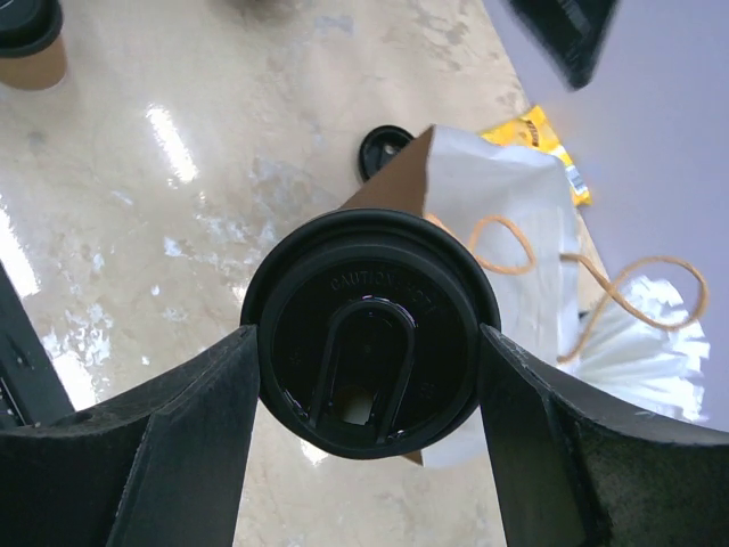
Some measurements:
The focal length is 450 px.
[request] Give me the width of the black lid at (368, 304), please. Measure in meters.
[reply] 0.077
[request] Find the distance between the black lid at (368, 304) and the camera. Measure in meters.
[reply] 0.138
